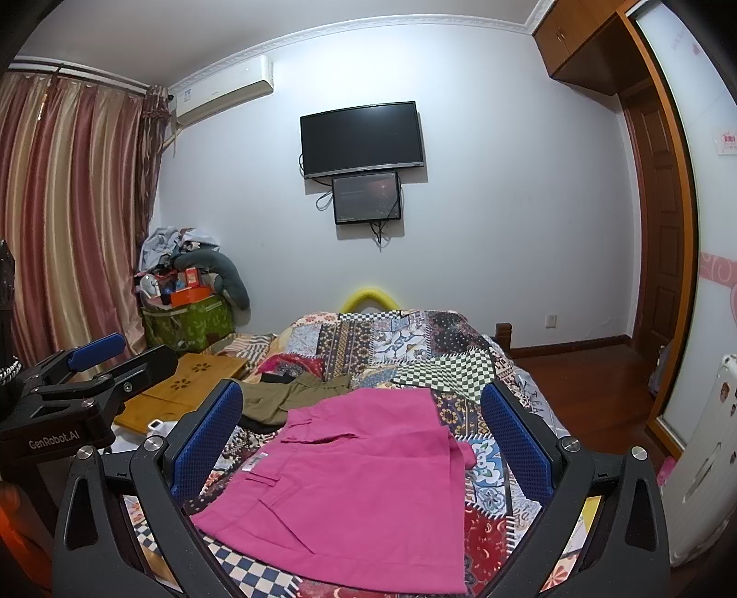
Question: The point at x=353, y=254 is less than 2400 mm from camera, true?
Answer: yes

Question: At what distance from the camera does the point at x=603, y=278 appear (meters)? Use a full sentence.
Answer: From the lens, the point at x=603, y=278 is about 1.51 m away.

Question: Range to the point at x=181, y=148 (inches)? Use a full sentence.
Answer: The range from the camera to the point at x=181, y=148 is 68 in.

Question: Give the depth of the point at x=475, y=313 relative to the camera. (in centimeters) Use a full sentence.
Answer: From the viewpoint of this photo, the point at x=475, y=313 is 173 cm away.

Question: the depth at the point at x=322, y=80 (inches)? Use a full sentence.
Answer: The point at x=322, y=80 sits 57 in from the camera.

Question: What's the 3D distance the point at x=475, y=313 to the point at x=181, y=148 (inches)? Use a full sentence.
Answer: Going straight from the point at x=475, y=313 to the point at x=181, y=148 covers 101 in.

